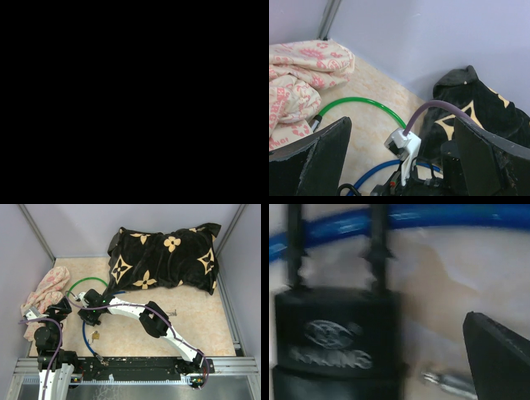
Q1. Can you tell how far the spot at (423, 336) is from the camera? A rough figure will do.
A1. Maybe 16 cm.

Q2. Estimate depth: the black metal padlock at (336, 350). A rough figure will do.
A2. The black metal padlock at (336, 350) sits about 14 cm away.

Q3. What distance separates the spot at (360, 311) from the spot at (442, 370)? A rough figure will do.
A3. About 5 cm, straight-line.

Q4. The spot at (367, 286) is how far from the camera? A rough figure will do.
A4. I'd estimate 16 cm.

Q5. What's the depth of the spot at (442, 370) in this frame? A rough figure will do.
A5. Looks like 16 cm.

